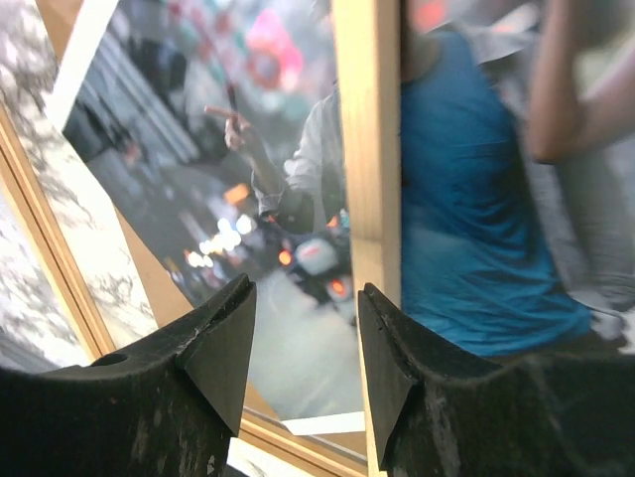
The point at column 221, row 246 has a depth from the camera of 24.1 centimetres.
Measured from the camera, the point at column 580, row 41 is 11.5 centimetres away.
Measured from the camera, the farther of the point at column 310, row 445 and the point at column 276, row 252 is the point at column 310, row 445.
